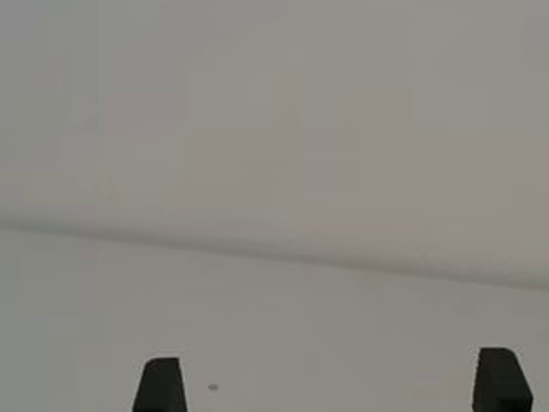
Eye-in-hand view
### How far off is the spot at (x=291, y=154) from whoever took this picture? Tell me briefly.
It's 47.8 cm away.

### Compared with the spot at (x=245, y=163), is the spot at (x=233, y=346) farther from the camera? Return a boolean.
false

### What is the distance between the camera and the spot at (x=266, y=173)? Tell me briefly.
About 48.8 cm.

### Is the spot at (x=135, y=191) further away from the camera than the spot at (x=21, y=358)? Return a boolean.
true

